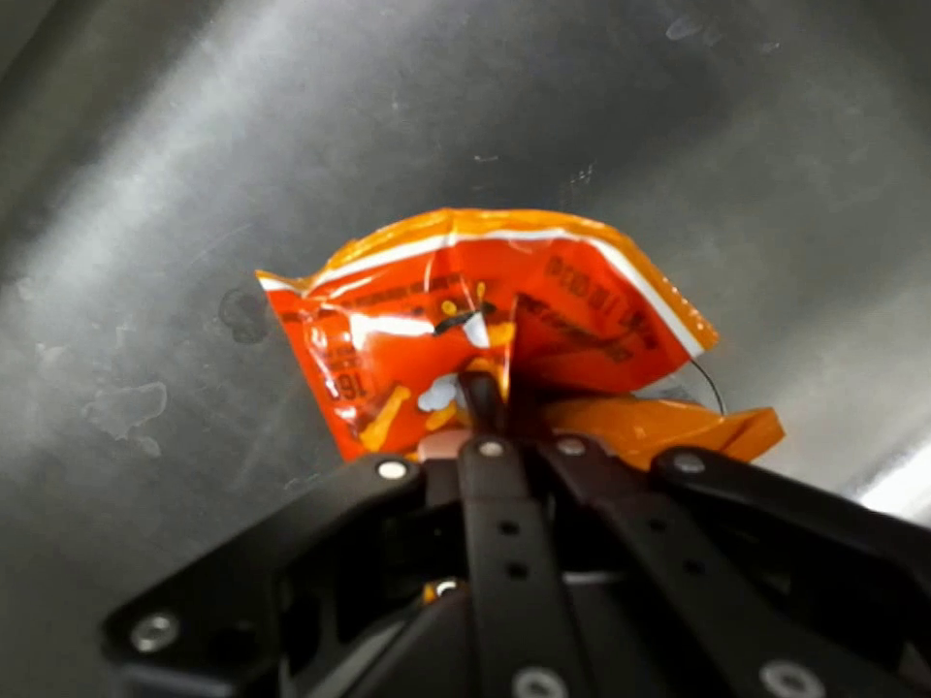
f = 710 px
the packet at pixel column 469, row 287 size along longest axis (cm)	8.1
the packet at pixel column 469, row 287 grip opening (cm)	3.9
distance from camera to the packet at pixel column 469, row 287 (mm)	148
